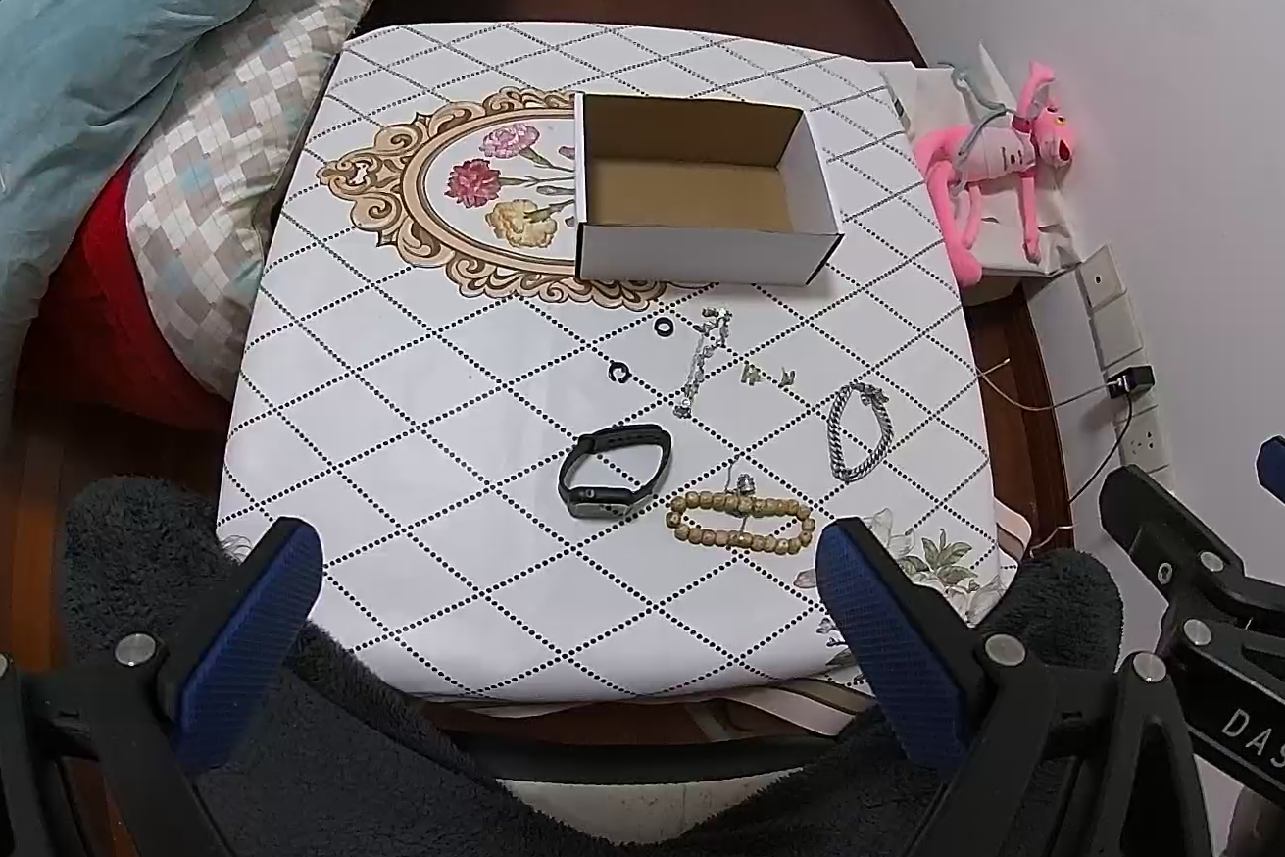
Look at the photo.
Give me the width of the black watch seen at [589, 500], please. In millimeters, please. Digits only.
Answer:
70
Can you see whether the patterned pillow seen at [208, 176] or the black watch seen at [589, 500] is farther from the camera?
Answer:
patterned pillow
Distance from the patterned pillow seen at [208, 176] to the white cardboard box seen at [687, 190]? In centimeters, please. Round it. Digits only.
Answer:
41
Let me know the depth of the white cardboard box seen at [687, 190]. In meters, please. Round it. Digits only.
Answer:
0.47
